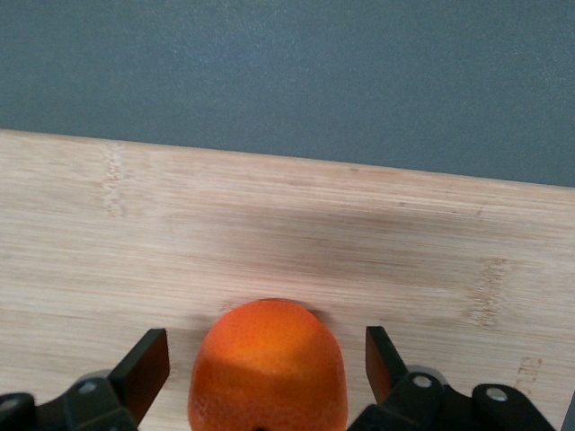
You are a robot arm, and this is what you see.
[INFO] fingertip-to-orange seen at 268,373 distance: 3.6 centimetres
